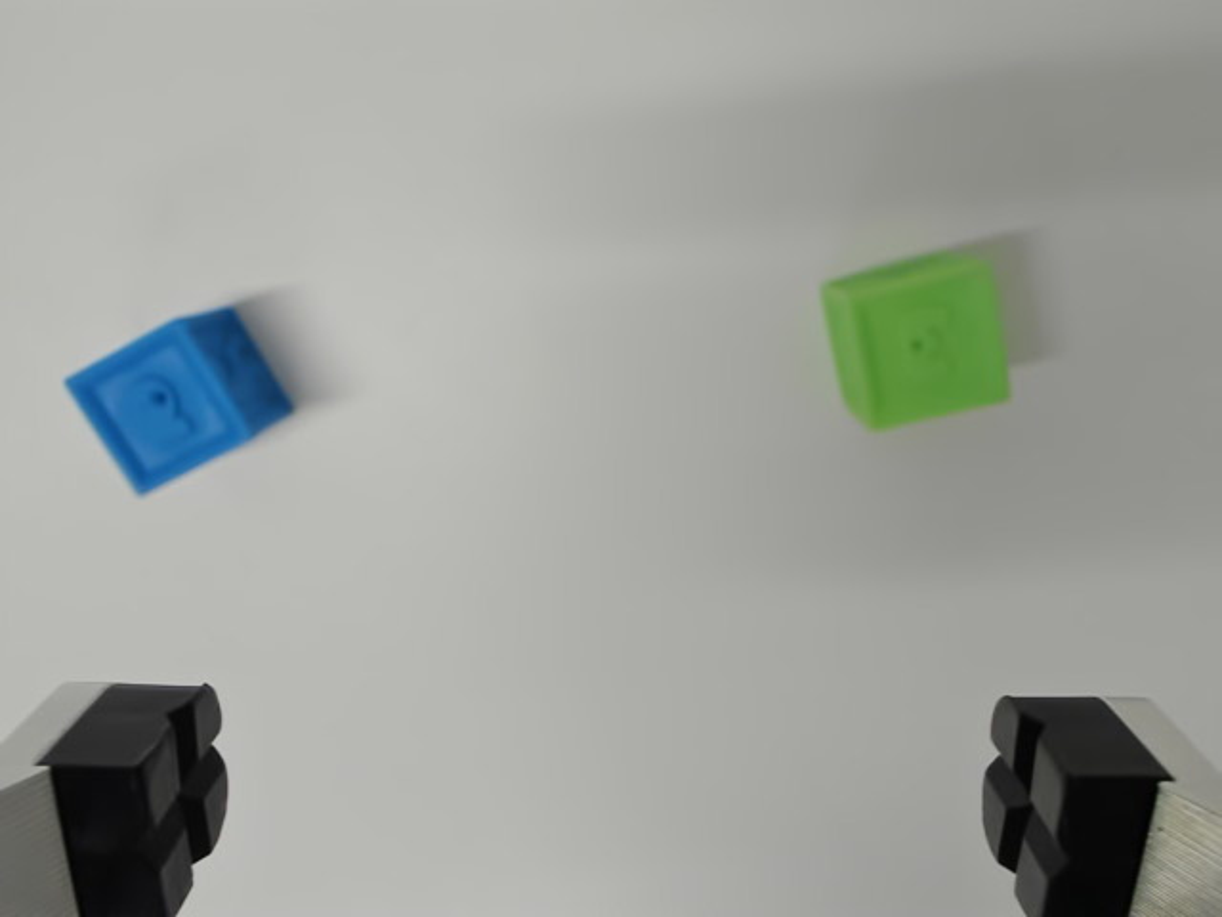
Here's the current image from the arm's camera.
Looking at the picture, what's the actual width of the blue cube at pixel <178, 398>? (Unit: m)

The estimated width of the blue cube at pixel <178, 398> is 0.073 m.

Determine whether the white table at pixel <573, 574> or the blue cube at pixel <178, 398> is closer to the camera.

Weighing the white table at pixel <573, 574> against the blue cube at pixel <178, 398> for camera distance, the nearer is the blue cube.

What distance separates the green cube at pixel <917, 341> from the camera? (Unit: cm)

The depth of the green cube at pixel <917, 341> is 37.0 cm.

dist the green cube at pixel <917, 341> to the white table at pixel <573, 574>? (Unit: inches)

Measured in 3D, the distance from the green cube at pixel <917, 341> to the white table at pixel <573, 574> is 7.3 in.

